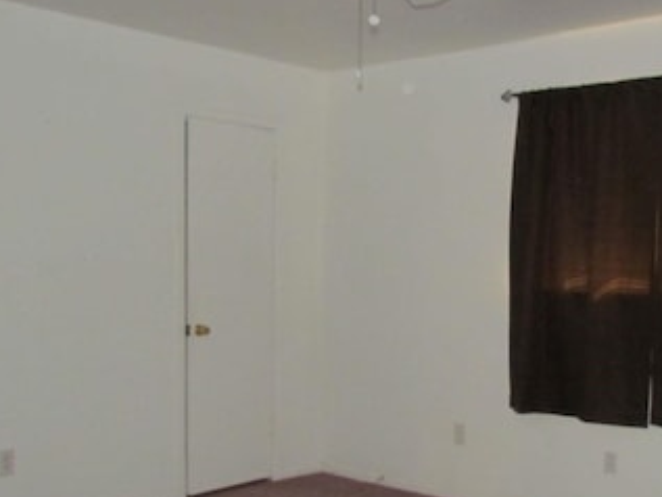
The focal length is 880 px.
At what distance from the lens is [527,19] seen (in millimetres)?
4136

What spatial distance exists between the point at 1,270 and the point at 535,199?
8.38 ft

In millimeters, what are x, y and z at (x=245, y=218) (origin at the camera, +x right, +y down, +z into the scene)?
(-479, -164, 5147)

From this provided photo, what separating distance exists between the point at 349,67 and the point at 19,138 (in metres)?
1.99

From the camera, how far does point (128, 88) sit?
464cm

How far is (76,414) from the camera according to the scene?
4.42 meters

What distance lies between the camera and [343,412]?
5.41 meters

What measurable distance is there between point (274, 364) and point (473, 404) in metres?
1.26

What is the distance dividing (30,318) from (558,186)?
8.54 ft

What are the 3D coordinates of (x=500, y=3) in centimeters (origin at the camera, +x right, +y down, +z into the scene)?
(74, -105, 387)

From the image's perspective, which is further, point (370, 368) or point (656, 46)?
point (370, 368)

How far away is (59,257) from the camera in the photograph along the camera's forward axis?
4.39 m

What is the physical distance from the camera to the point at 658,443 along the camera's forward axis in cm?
396

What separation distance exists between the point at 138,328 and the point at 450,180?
6.03 feet

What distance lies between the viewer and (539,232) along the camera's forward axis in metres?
4.38

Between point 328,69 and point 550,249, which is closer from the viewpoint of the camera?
point 550,249

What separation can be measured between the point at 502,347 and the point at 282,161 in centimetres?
176

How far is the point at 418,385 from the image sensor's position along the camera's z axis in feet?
16.4

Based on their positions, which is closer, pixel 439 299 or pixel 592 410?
pixel 592 410

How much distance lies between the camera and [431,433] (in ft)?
16.2

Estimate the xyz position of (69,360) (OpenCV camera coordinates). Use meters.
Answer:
(-1.26, 0.55, 4.40)
